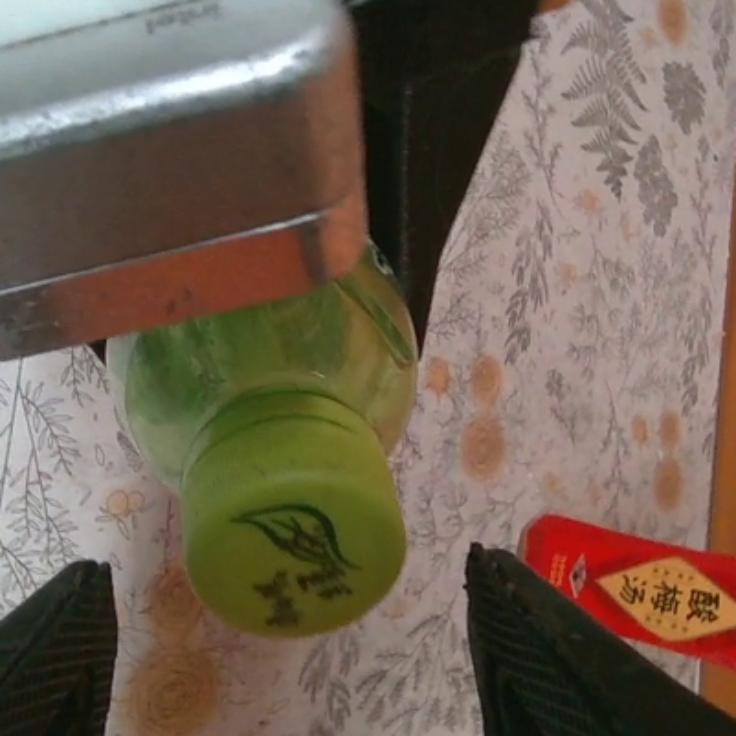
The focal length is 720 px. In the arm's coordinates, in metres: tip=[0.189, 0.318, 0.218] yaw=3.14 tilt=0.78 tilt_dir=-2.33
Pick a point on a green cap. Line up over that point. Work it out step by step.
Green cap: pixel (290, 533)
Going straight down, the gripper lands at: (289, 585)
Gap right in the image ≈ -0.002 m
Gap up in the image ≈ 0.008 m
Image right, in the arm's axes = (cos(yaw), sin(yaw)) = (cos(3.14), sin(3.14)) = (-1.000, 0.002)
Image up, in the arm's axes = (-sin(yaw), cos(yaw)) = (-0.002, -1.000)
Move = gap right · image right + gap up · image up = -0.002 · (-1.000, 0.002) + 0.008 · (-0.002, -1.000) = (0.002, -0.008) m
New position = tip + move = (0.189, 0.318) + (0.002, -0.008) = (0.191, 0.310) m
Distance to move = √(0.002² + (-0.008)²) = 0.008 m
Lined up to begin with (within 0.02 m)? 0.008 < 0.02, so yes
